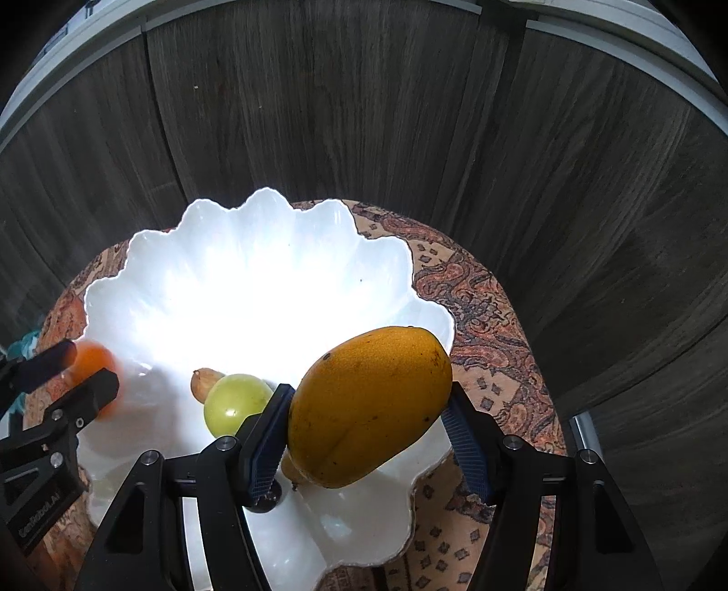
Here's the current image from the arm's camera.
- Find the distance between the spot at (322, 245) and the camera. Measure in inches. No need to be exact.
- 8 in
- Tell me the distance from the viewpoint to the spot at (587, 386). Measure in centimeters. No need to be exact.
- 23 cm
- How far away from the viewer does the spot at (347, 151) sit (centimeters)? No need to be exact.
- 34 cm
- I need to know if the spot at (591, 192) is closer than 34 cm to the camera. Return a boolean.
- true
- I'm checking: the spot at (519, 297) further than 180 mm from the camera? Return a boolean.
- true
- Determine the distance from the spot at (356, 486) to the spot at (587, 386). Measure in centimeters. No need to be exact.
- 27 cm
